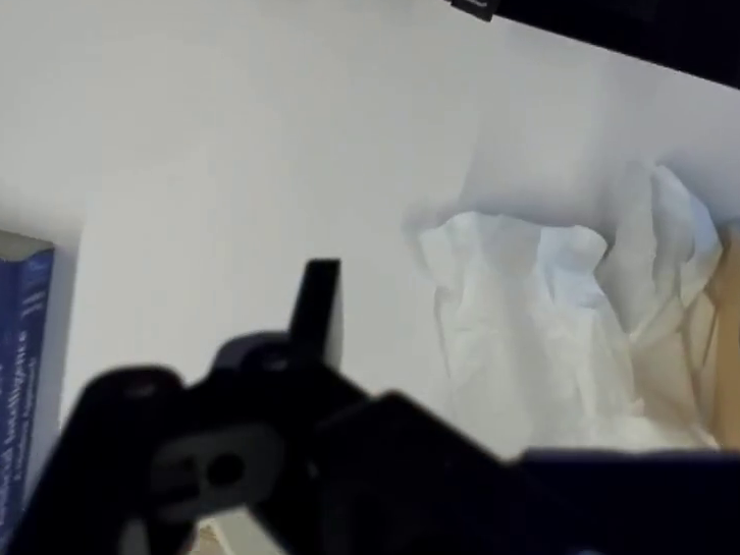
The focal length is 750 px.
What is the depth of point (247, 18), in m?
0.451
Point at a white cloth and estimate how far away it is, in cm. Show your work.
Pixel: (574, 321)
Endpoints: (436, 318), (710, 304)
Size in the image = sqrt((710 - 436)^2 + (318 - 304)^2) = 274 px
Real size ≈ 15.9 cm
Depth = focal length * real size / size in the image = 750 * 15.9 / 274 = 43.5 cm
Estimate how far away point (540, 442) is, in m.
0.453
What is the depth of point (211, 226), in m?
0.477
